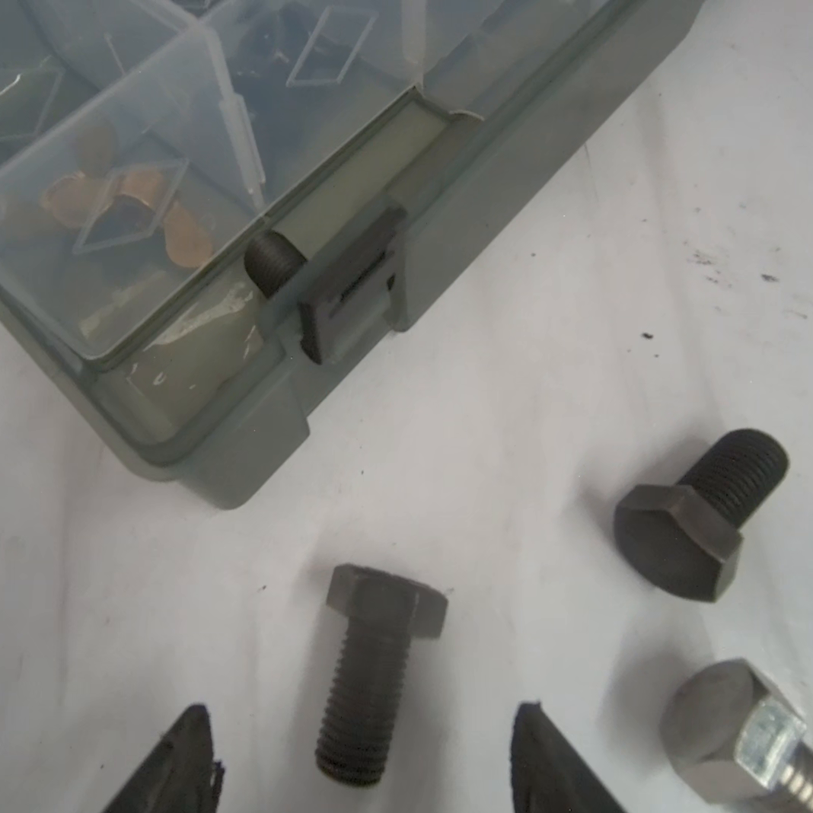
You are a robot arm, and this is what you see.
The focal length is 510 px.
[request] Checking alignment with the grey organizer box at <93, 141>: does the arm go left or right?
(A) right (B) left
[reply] B
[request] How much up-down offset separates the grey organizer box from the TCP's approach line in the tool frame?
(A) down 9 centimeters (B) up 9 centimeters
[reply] B
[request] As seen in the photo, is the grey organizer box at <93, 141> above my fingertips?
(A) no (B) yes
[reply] B
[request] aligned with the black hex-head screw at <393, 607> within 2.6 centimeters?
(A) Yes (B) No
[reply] A
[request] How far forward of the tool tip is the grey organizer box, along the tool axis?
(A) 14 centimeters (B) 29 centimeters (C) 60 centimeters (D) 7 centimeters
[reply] D
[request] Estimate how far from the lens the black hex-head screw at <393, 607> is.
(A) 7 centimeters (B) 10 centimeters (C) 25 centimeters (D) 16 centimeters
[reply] B
